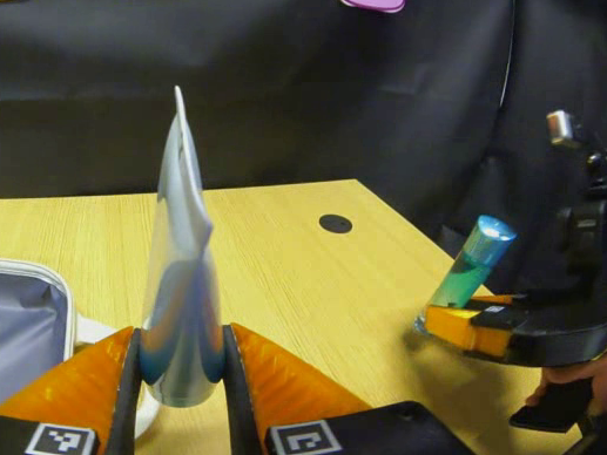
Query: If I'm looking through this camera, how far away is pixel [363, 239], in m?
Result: 0.558
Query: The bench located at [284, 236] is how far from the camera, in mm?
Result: 529
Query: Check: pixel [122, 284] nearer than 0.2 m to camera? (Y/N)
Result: N
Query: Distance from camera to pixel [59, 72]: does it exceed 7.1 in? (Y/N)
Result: Y
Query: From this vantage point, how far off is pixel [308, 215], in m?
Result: 0.586
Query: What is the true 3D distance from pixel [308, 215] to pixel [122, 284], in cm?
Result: 30.6
